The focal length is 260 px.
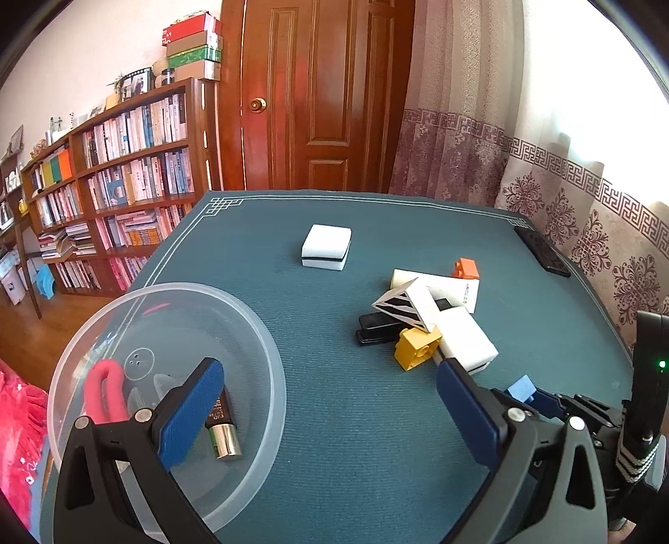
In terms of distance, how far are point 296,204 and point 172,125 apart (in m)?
0.862

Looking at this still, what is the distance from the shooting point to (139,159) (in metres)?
0.825

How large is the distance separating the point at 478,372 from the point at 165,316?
0.987 ft

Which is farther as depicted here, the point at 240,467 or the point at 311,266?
the point at 311,266

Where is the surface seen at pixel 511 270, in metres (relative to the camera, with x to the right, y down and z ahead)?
(0.278, -0.024, 0.321)

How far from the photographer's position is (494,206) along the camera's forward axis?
1.879 feet

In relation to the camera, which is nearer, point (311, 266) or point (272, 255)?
point (311, 266)

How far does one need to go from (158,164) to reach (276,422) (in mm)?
1212

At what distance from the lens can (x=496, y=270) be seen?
1.043 ft

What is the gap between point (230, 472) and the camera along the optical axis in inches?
5.00

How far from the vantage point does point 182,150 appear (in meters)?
0.838

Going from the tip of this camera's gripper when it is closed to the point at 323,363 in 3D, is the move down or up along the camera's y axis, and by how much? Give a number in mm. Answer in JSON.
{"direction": "down", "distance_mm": 29}

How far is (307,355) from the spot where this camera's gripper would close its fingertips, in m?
0.084

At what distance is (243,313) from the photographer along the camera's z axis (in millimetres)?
195

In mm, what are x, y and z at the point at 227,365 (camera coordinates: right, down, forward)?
(-84, 65, 191)

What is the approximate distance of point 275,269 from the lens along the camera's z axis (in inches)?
11.62

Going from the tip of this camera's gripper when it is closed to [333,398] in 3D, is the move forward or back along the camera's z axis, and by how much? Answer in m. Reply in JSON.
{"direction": "forward", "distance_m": 0.049}

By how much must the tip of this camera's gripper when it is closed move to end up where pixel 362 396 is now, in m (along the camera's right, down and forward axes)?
(0.025, 0.049, 0.052)

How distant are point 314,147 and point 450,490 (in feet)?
3.815

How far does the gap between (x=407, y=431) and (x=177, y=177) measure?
120.6 centimetres

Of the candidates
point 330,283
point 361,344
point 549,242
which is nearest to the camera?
point 361,344

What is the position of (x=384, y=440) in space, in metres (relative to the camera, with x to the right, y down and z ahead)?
(0.038, 0.109, 0.155)

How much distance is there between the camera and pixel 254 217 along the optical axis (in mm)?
399

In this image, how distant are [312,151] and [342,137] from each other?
146 mm

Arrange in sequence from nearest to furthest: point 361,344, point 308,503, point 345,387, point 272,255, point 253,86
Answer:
point 308,503
point 345,387
point 361,344
point 272,255
point 253,86

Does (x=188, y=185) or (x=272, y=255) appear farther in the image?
(x=188, y=185)

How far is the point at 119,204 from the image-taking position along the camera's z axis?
93.4 centimetres
